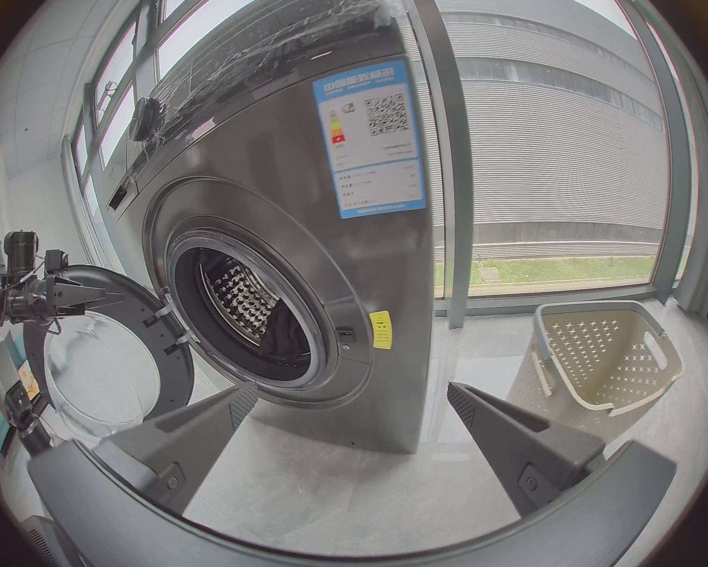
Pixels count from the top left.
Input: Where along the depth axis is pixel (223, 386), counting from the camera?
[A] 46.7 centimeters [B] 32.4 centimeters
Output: A
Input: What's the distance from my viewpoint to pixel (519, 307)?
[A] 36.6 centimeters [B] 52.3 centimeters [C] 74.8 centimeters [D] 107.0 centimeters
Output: C
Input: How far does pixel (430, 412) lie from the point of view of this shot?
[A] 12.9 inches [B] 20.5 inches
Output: B
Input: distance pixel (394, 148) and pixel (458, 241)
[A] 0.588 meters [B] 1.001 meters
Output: A
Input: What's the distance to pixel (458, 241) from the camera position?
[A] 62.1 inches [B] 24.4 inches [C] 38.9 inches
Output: B
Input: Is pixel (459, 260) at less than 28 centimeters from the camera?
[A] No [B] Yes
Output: A
